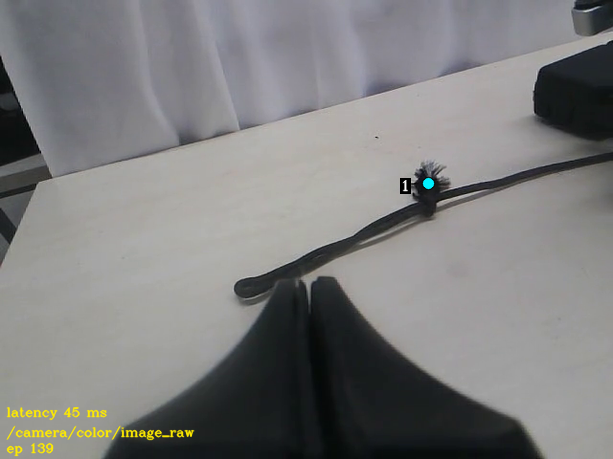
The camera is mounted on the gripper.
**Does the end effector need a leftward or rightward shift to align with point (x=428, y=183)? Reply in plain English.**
Going by the photo, right.

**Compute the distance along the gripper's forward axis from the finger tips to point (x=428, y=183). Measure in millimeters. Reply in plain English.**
Approx. 333 mm.

